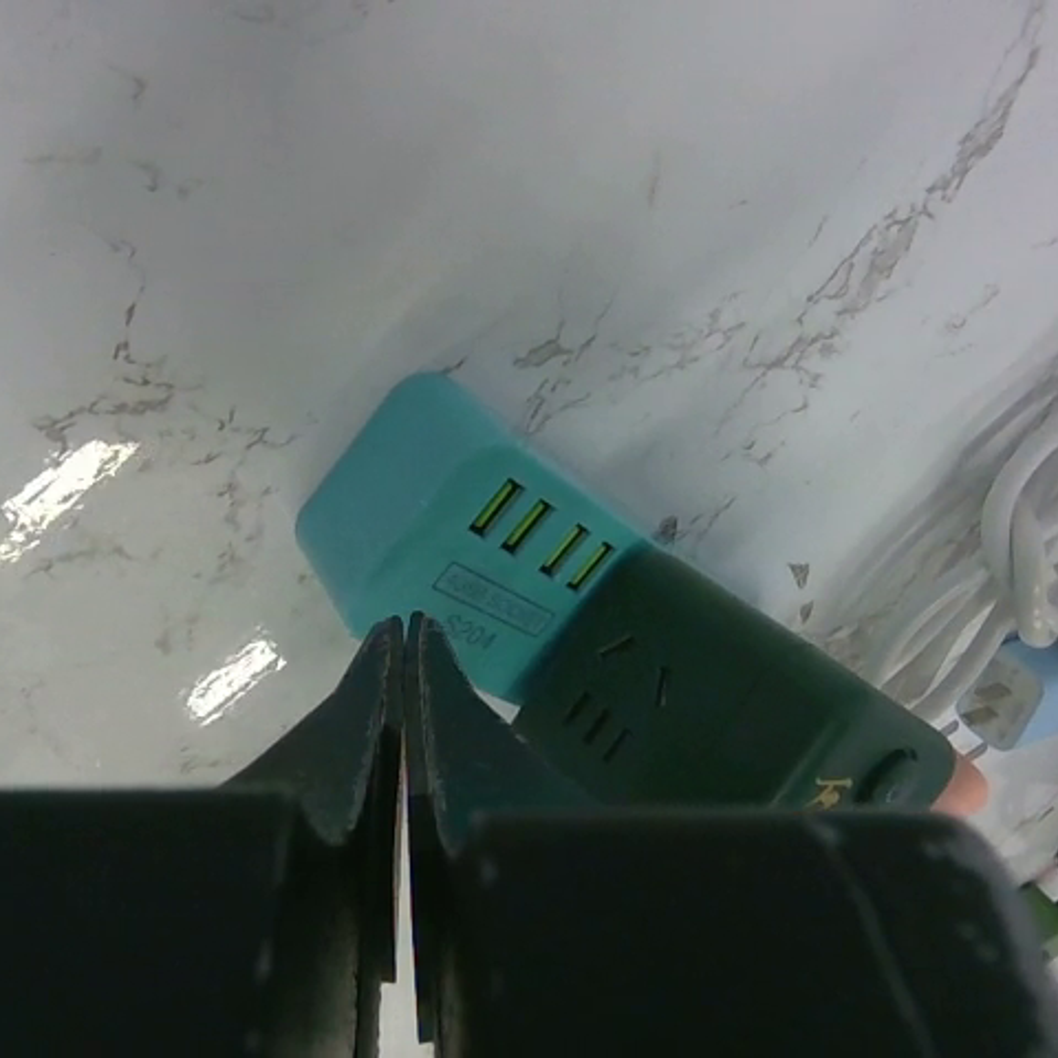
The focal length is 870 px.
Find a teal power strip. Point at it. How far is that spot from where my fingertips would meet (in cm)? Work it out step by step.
Where the fingertips would meet: at (403, 640), depth ~ 14.9 cm
Teal power strip: at (437, 516), depth ~ 15.9 cm
Ahead = object depth - fingertip depth = 15.9 - 14.9 = 1.0 cm
Right of the fingertips ~ 0.6 cm
Down from the fingertips ~ -2.1 cm
Distance = sqrt(ahead**2 + right**2 + down**2) = sqrt(1.0**2 + 0.6**2 + (-2.1)**2) = 2.4 cm
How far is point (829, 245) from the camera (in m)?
0.201
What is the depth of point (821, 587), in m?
0.275
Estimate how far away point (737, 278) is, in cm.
19.6
